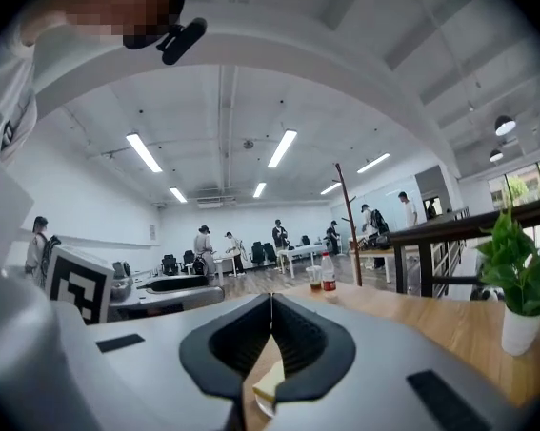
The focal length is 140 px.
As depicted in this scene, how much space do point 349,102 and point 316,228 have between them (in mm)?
5176

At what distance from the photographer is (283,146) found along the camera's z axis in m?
2.734

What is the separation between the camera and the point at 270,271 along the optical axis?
16.880ft

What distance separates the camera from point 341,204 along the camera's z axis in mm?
6171

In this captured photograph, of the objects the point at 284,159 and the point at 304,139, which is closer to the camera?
the point at 304,139

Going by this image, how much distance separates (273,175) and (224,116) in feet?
10.855

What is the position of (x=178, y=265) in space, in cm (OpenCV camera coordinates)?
(-376.0, 203.2, 511.6)

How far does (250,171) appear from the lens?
5067 millimetres

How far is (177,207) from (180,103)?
4.712 m

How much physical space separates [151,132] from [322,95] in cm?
357.4

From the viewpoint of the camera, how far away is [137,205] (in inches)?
153.63

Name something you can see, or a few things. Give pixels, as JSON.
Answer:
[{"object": "bread", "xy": [269, 388]}]

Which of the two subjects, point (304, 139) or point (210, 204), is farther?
point (210, 204)

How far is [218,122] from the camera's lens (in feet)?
8.373

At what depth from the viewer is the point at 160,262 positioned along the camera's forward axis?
5.001 meters

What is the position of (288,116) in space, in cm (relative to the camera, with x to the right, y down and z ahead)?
(40.9, -227.0, 295.2)

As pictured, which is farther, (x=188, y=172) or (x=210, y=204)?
(x=210, y=204)

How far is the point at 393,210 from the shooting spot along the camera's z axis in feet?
14.133
